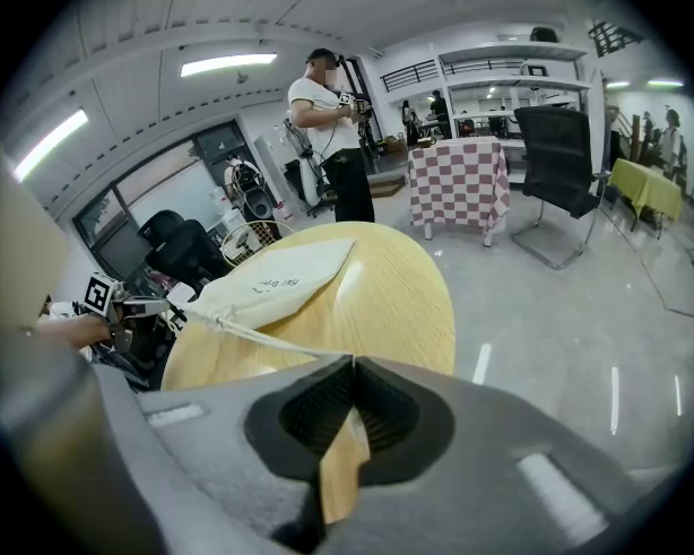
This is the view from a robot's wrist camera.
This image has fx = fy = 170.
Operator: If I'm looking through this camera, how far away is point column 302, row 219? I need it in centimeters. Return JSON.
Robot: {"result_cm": 338}
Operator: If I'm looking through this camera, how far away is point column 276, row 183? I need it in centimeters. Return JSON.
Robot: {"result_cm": 318}
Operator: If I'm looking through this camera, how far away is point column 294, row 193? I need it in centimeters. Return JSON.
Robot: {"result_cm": 319}
